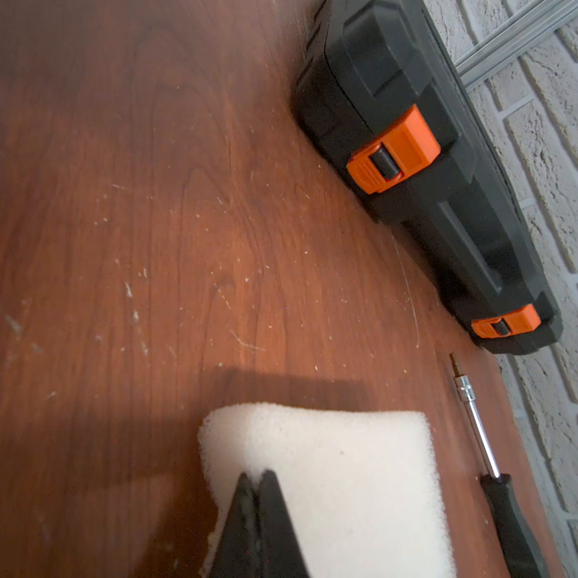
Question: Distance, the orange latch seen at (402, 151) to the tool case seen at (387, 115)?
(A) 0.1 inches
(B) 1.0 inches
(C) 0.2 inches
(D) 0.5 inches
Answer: B

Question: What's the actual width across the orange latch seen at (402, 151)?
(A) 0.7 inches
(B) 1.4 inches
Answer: B

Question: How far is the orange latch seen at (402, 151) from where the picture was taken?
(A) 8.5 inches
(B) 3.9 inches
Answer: A

